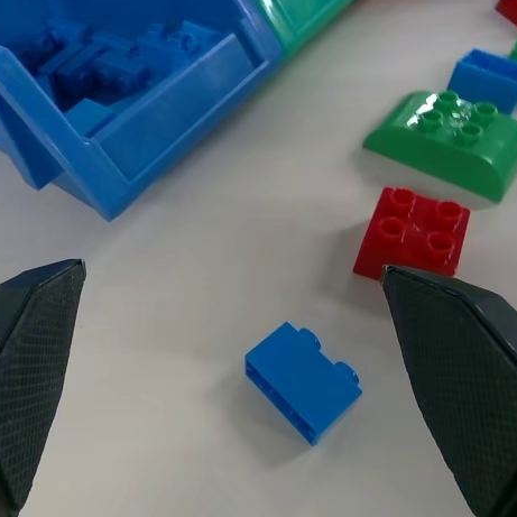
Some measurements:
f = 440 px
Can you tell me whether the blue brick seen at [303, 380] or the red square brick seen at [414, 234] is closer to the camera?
blue brick
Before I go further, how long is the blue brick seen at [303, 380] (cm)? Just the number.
3.1
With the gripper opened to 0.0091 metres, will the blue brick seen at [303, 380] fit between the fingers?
No
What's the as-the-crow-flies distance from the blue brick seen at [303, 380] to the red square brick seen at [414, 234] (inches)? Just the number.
2.7
